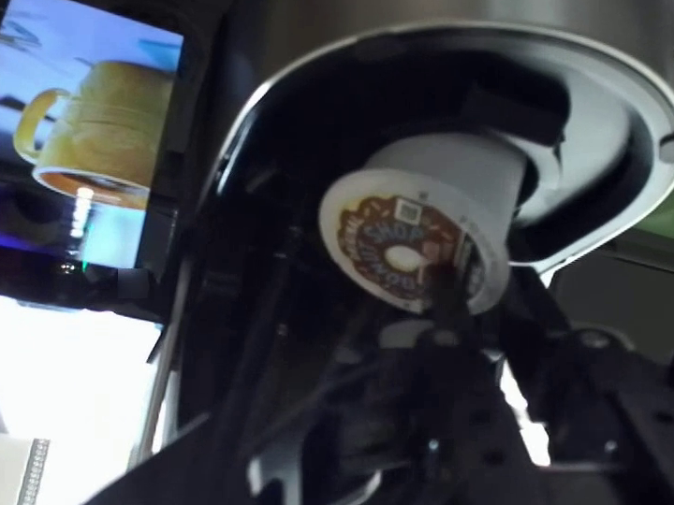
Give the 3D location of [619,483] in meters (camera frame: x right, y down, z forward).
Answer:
(0.038, 0.031, 0.092)

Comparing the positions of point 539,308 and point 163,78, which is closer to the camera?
point 539,308

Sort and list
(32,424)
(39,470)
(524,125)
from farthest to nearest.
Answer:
(39,470) → (32,424) → (524,125)

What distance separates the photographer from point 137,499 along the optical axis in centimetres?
8.7

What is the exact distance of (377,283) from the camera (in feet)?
0.608

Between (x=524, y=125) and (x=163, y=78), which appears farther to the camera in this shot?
(x=163, y=78)

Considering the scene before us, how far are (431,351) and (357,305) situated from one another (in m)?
0.094

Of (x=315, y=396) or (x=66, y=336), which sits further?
(x=66, y=336)

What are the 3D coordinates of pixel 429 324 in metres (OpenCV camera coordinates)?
(0.020, 0.015, 0.148)

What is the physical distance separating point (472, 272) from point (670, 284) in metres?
0.268

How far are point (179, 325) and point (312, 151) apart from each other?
6.8 centimetres

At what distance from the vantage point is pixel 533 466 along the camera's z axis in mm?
88

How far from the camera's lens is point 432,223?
0.535 feet

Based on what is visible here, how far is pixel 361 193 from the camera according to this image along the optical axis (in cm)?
16.5

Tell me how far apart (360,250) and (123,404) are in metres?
0.175

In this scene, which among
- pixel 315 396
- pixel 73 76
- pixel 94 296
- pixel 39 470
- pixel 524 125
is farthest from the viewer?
pixel 39 470

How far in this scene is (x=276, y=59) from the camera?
0.155 meters

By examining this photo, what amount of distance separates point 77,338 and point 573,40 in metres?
0.173

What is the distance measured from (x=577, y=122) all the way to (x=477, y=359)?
0.081 meters

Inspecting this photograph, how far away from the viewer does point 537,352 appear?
0.137 metres

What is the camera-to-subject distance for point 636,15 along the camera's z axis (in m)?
0.149

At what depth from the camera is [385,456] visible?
12.4 cm

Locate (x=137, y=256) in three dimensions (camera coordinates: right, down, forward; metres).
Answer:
(-0.061, 0.001, 0.212)
